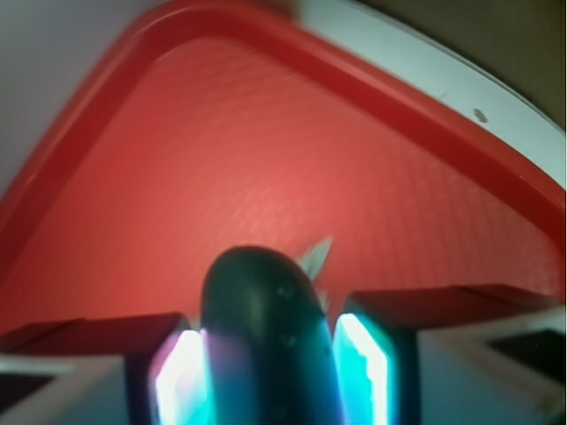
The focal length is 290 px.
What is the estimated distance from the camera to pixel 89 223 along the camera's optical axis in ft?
0.51

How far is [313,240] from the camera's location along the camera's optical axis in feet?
0.48

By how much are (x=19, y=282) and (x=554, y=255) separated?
28.9 centimetres

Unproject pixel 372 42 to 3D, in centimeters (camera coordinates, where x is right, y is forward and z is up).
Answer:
(5.6, 15.4, 9.5)

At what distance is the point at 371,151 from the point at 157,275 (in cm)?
12.8

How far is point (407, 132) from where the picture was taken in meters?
0.14

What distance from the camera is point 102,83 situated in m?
0.15

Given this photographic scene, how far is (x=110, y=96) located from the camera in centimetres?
15.7

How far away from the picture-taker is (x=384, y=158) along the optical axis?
147 millimetres

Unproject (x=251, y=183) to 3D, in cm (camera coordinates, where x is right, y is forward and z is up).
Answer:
(-0.9, 15.2, 1.7)

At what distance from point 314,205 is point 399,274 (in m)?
0.05

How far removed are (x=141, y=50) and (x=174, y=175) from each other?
75 millimetres

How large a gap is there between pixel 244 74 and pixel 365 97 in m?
0.07

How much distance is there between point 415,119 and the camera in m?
0.14

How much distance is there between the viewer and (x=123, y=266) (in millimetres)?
152

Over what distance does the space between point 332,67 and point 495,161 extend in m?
0.09

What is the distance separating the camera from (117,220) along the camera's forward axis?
15.5 centimetres

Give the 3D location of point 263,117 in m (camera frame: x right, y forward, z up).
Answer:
(-0.003, 0.155, 0.053)
